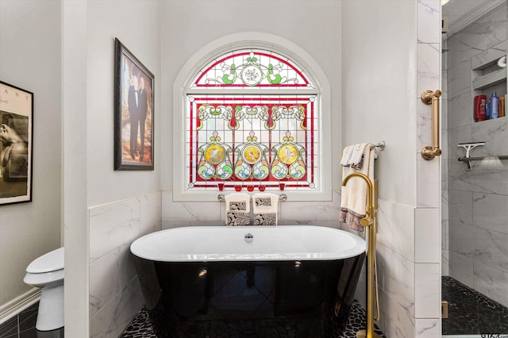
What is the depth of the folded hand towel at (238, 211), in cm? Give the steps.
Opposite edges: (237, 192), (237, 226)
Physical size ≈ 31.4 cm
Apparent size = 226 - 192 = 34 px
Focal length ≈ 260 px
Depth = focal length × physical size / apparent size = 260 × 31.4 / 34 = 240.1 cm
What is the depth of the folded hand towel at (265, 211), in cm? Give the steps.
Opposite edges: (265, 192), (265, 225)
Physical size ≈ 30.6 cm
Apparent size = 225 - 192 = 33 px
Depth = focal length × physical size / apparent size = 260 × 30.6 / 33 = 241.1 cm
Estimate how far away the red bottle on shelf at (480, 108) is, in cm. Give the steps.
Opposite edges: (480, 94), (480, 121)
Physical size ≈ 15.8 cm
Apparent size = 121 - 94 = 27 px
Depth = focal length × physical size / apparent size = 260 × 15.8 / 27 = 152.1 cm
